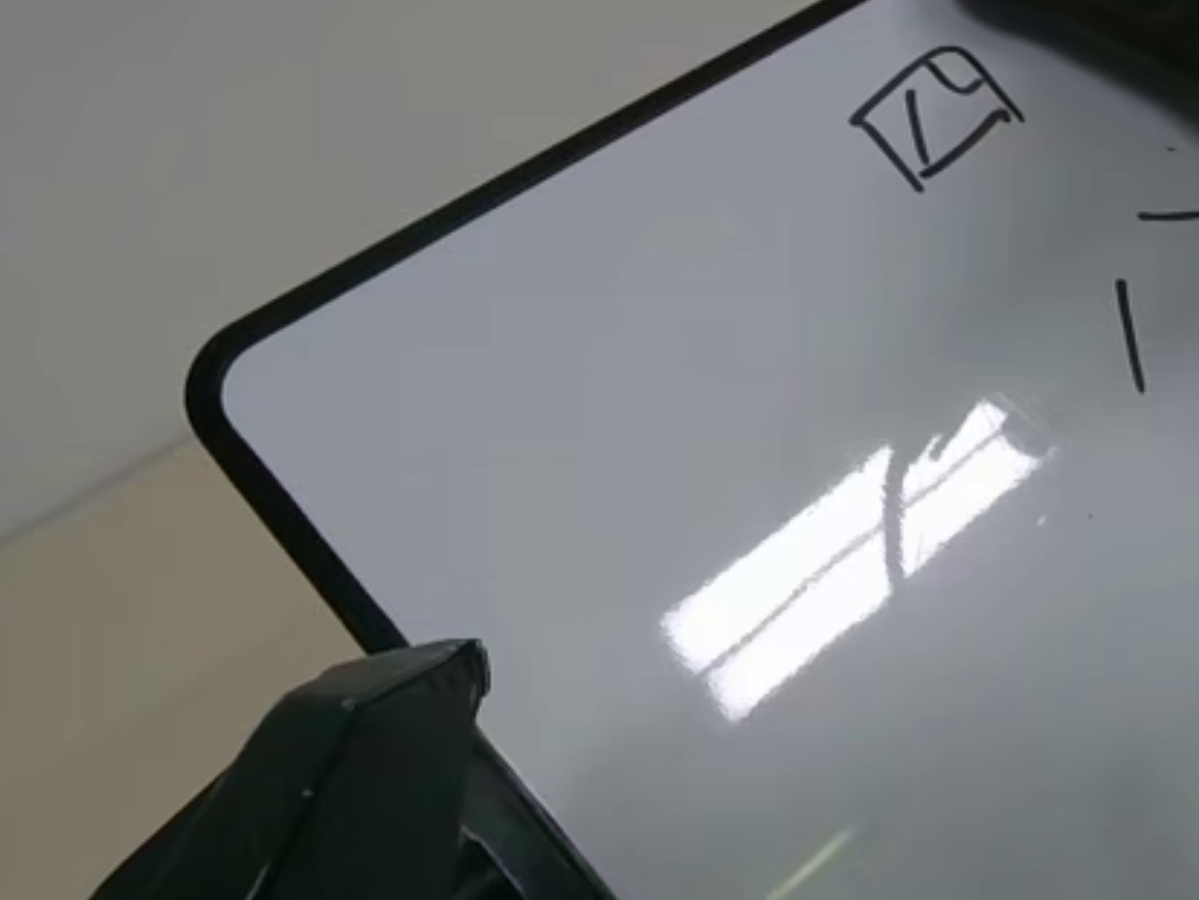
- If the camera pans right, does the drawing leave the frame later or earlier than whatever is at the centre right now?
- later
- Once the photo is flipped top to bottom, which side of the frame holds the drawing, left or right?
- right
